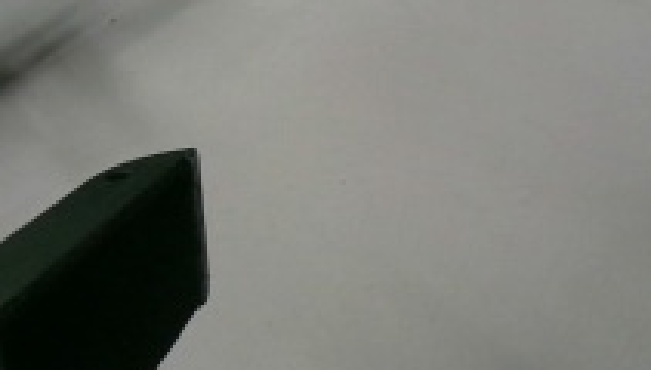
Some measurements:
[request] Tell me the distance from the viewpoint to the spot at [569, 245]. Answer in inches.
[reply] Somewhere near 7.7 inches.
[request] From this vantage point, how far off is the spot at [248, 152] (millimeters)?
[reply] Roughly 290 millimeters from the viewpoint.
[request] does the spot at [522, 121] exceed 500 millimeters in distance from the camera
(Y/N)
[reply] N
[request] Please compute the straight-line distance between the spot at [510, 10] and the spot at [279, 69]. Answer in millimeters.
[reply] About 111 millimeters apart.
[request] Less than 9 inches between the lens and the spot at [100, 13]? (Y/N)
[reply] N
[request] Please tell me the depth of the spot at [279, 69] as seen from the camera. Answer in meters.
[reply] Its depth is about 0.318 meters.
